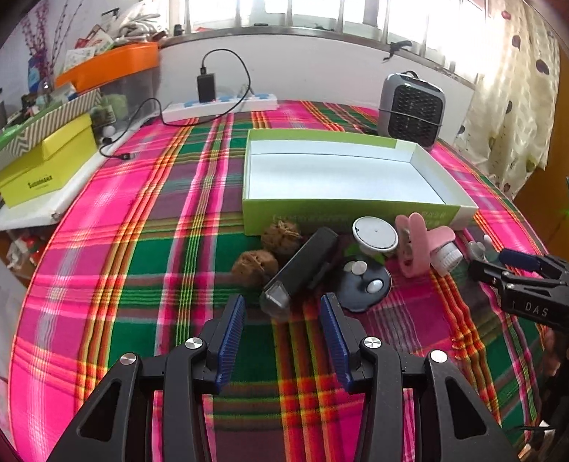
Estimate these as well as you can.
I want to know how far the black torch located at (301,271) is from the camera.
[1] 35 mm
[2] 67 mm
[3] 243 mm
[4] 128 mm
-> [4]
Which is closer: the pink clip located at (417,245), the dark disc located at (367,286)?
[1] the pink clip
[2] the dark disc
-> [2]
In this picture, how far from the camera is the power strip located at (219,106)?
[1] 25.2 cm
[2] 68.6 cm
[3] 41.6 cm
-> [3]
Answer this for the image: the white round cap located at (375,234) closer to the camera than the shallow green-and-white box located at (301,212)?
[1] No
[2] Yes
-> [2]
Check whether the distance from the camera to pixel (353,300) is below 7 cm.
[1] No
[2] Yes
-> [1]
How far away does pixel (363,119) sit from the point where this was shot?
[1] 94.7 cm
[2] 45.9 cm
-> [2]
